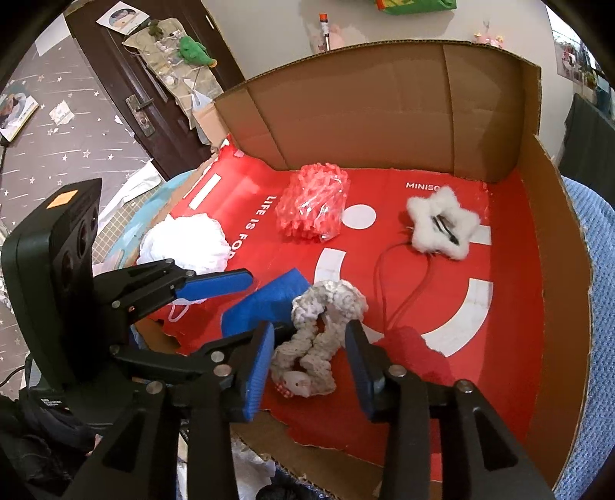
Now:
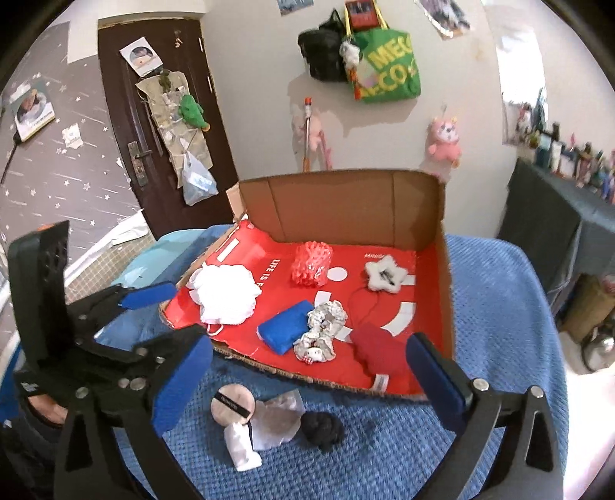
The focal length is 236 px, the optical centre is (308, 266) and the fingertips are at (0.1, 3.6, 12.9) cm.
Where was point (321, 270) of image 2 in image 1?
[327, 213]
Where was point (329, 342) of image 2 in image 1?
[325, 364]
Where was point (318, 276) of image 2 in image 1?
[319, 224]
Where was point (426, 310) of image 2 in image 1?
[512, 300]
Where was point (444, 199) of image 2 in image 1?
[537, 96]
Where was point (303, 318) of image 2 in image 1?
[288, 306]
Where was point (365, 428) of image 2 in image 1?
out of view
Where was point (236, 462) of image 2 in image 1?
out of view
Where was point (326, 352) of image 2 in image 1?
[319, 382]
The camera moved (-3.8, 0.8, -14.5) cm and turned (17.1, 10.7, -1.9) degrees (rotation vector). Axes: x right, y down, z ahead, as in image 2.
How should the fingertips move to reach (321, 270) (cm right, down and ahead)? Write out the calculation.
Match in image 1: (327, 213)
Lens distortion: small
Without the rotation = (327, 213) rotated by (-17.1, -10.7, 1.9) degrees = (283, 284)
Shift in x = 283 − 321 = -38 px
Pixels from centre = 283 − 308 = -25 px
Depth = (focal length × move right − pixels from centre × move ahead) / shift = (236 × (-3.8) − (-25) × (-14.5)) / (-38) = (-896.8 − 362.5) / (-38) = -1259.3 / (-38) = 33.1 cm
Right of the camera = (x − centre x) × depth / focal length = (321 − 308) × 33.1 / 236 = 1.8 cm
Down from the camera = (y − centre y) × depth / focal length = (270 − 266) × 33.1 / 236 = 0.6 cm
Offset = (right, down, depth) − fingertips = (1.8, 0.6, 33.1) − (0.1, 3.6, 12.9) = (1.7, -3.0, 20.2) cm
If I closed now, would that point be between the fingertips? no
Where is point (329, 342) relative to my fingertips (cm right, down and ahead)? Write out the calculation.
Match in image 1: (325, 364)
Lens distortion: small
Without the rotation = (325, 364) rotated by (-17.1, -10.7, 1.9) degrees = (274, 463)
Shift in y = 463 − 342 = 121 px
Pixels from centre = 463 − 266 = 197 px
Depth = (focal length × move down − pixels from centre × move ahead) / shift = (236 × 0.8 − 197 × (-14.5)) / 121 = (188.8 − (-2856.5)) / 121 = 3045.3 / 121 = 25.2 cm
Right of the camera ≈ 2.3 cm
Down from the camera ≈ 8.4 cm
Offset = (right, down, depth) − fingertips = (2.3, 8.4, 25.2) − (0.1, 3.6, 12.9) = (2.2, 4.8, 12.3) cm
If I closed now, would that point be between the fingertips? no
